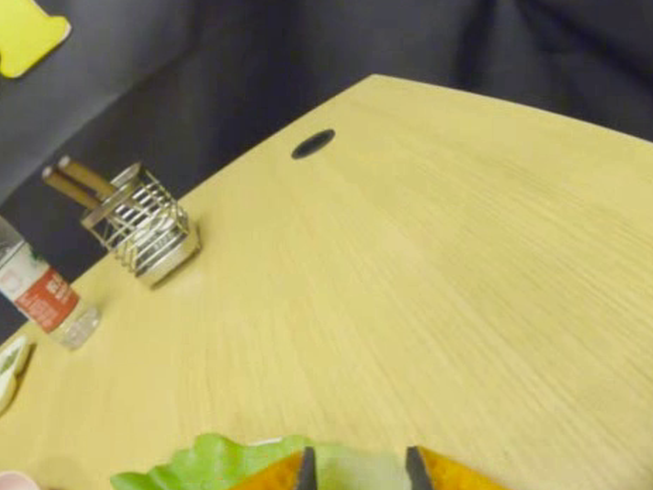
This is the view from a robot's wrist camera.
camera to the pale wooden tabletop at pixel <556, 298> distance pls
No need to be exact. Write numbers in words.
Eighteen centimetres
Camera distance of the surface at <557, 191>? No need to be exact. Write numbers in words.
Twenty-four centimetres
Please tell me the depth of the surface at <538, 174> as seen from the camera. No need to be exact. Write numbers in words.
Twenty-six centimetres
Let me know the depth of the surface at <222, 65>. No need to be exact. Write numbers in words.
Seventy-one centimetres
